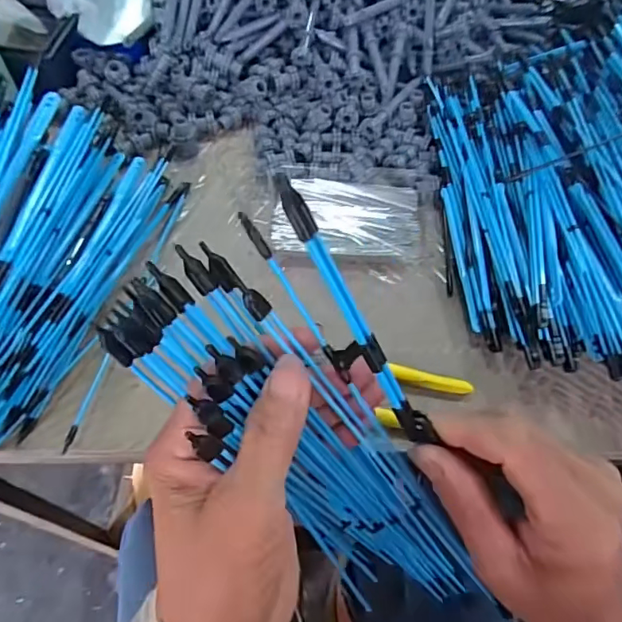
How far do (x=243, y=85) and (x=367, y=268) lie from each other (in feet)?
0.81

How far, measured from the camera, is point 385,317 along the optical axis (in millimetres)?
416

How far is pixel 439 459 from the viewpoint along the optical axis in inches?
8.26

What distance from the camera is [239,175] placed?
0.49 metres

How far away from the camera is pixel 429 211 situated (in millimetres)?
457

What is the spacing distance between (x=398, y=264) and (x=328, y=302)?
7.3cm

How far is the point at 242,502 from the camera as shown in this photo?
0.18 meters

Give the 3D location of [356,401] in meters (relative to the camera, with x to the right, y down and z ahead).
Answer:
(0.020, 0.039, 0.221)

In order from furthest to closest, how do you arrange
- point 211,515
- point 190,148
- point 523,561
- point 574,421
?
point 190,148 > point 574,421 > point 523,561 > point 211,515

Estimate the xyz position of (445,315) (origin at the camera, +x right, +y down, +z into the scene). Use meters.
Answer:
(0.109, 0.004, 0.415)

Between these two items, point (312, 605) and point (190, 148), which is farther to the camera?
point (312, 605)

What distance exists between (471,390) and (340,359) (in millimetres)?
196

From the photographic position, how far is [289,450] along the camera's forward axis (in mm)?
188

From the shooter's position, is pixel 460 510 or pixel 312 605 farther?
pixel 312 605

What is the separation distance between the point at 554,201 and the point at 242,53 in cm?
35.0

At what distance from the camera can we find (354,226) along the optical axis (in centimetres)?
45.3

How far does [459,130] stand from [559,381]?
0.24m

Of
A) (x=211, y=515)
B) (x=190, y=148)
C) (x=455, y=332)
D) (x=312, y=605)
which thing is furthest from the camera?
(x=312, y=605)

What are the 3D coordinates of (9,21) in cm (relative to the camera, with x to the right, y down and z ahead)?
(-28.5, -27.3, 47.9)

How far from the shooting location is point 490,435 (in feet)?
0.65

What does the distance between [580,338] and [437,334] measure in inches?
3.96

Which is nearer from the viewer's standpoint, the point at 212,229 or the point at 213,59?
the point at 212,229

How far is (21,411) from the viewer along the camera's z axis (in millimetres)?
345
